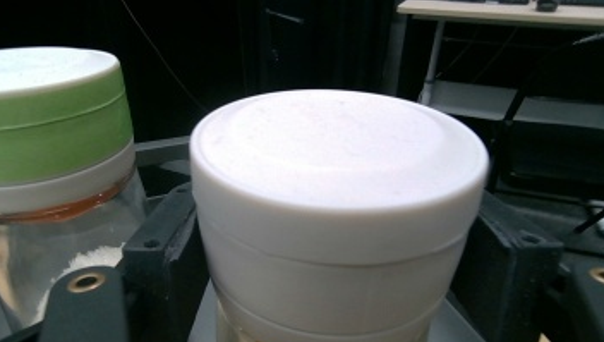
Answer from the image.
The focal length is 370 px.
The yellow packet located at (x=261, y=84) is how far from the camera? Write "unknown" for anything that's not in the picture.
unknown

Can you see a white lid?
Yes.

